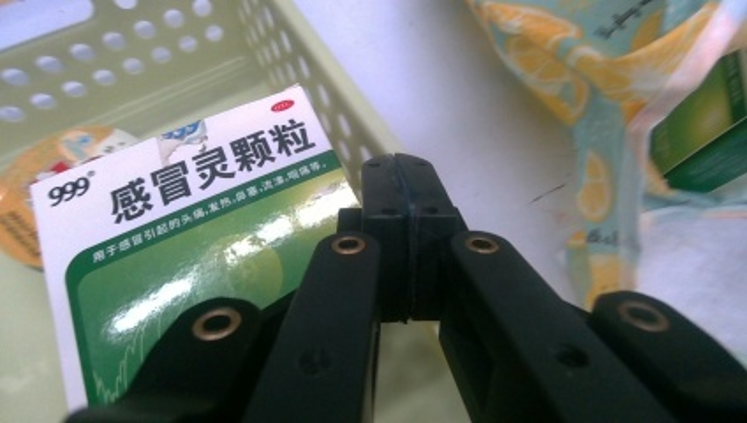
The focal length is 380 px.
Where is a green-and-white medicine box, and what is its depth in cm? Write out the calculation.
Pixel: (189, 238)
Endpoints: (50, 300), (349, 186)
Apparent size = sqrt((349 - 50)^2 + (300 - 186)^2) = 320 px
Physical size ≈ 8.3 cm
Depth = focal length * physical size / apparent size = 380 * 8.3 / 320 = 9.9 cm
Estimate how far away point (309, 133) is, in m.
0.116
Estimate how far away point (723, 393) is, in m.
0.048
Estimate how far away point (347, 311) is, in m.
0.061
